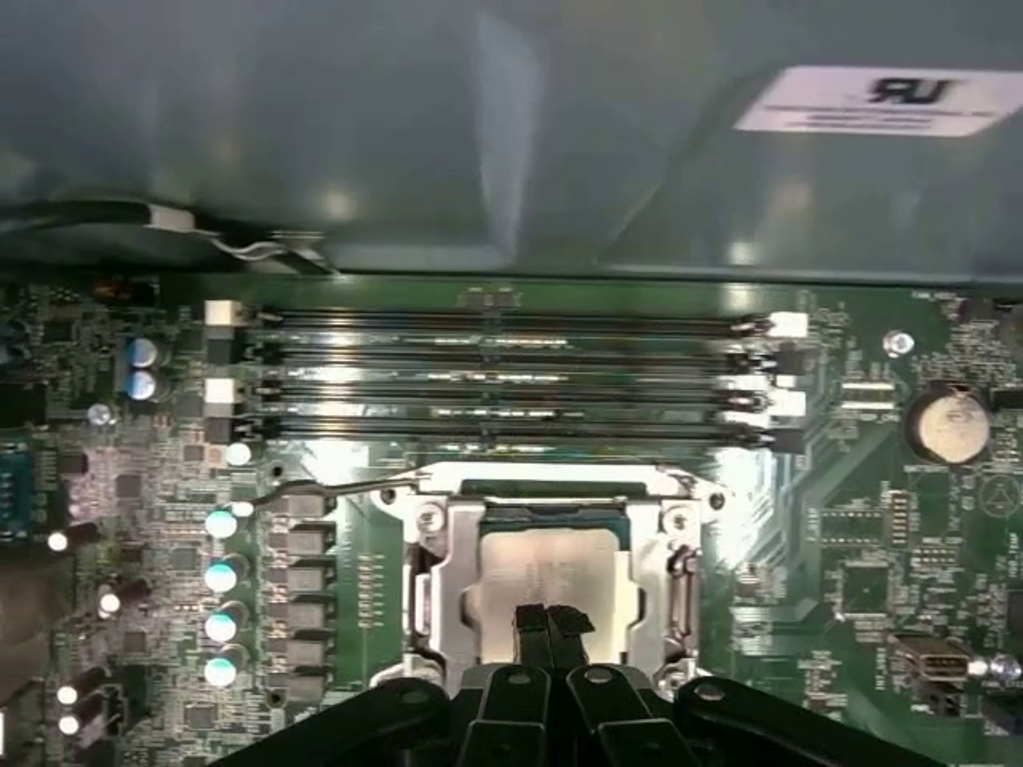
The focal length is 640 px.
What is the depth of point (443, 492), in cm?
17.9
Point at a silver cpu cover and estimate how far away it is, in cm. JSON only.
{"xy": [429, 584], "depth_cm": 17.6}
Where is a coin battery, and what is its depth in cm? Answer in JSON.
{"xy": [947, 424], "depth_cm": 17.7}
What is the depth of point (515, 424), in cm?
18.0
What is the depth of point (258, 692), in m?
0.182
